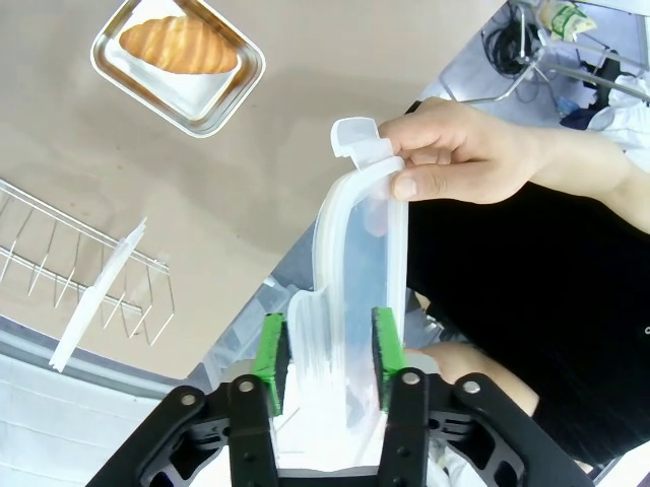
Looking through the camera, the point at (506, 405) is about 8.7 cm away.
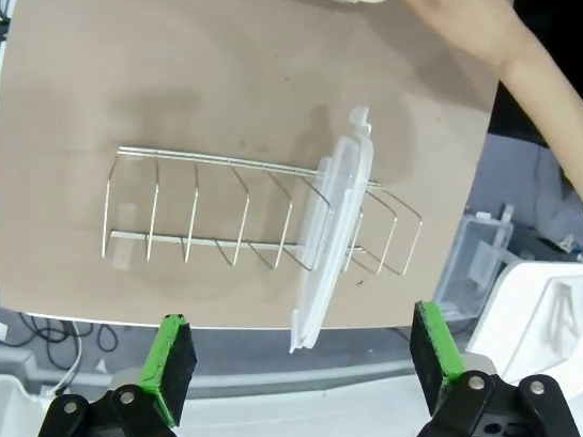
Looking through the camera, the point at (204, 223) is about 41.2 cm away.
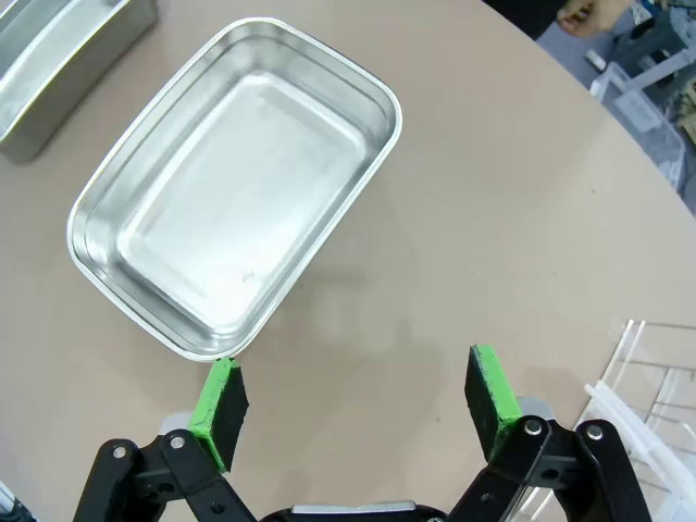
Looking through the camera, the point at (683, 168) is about 130.6 cm away.
